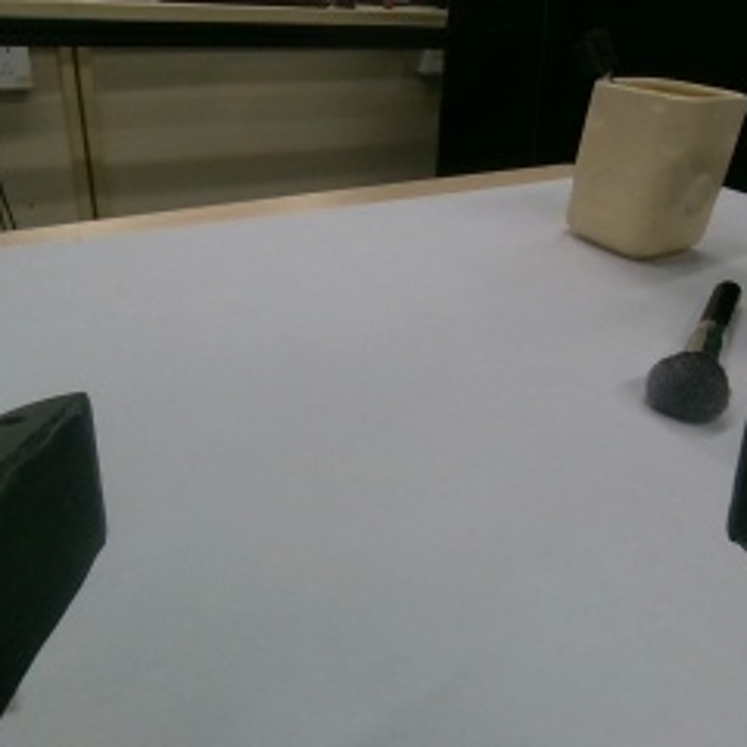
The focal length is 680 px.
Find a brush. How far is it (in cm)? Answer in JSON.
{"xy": [692, 365], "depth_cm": 29.6}
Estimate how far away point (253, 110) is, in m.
1.608
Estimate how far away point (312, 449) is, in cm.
26.7
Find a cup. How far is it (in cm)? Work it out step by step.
Position in the image: (652, 166)
Opposite edges: (581, 149), (719, 183)
Span in the image = sqrt((719 - 581)**2 + (183 - 149)**2) = 142 px
Real span ~ 9.6 cm
Depth = focal length * real span / span in the image = 680 * 9.6 / 142 = 46.0 cm
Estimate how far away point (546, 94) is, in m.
1.456
